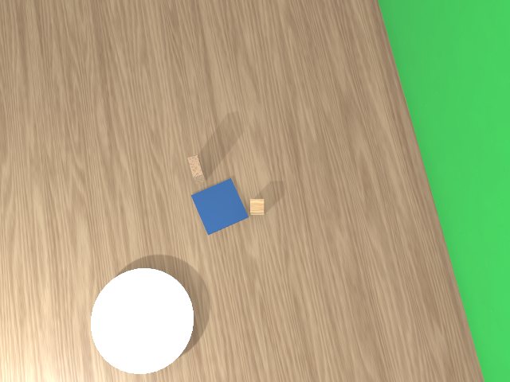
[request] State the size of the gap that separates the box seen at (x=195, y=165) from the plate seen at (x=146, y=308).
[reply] About 0.195 m.
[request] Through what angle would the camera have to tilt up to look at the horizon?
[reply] About 76°.
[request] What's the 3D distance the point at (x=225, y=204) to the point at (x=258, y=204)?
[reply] About 0.074 m.
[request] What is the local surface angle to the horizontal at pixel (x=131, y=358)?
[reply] About 28°.
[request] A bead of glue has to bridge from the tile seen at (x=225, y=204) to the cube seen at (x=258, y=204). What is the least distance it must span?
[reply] About 0.006 m.
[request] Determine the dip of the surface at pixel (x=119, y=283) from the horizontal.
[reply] About 29°.
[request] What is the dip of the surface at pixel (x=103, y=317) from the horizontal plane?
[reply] About 29°.
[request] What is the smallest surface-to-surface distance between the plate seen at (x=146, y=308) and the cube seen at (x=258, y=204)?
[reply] About 0.199 m.
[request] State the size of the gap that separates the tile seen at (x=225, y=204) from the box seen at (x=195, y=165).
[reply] About 0.016 m.
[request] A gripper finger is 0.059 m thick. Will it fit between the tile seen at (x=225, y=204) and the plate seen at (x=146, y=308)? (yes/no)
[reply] Yes.
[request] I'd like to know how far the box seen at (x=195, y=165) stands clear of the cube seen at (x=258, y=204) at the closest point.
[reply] About 0.104 m.
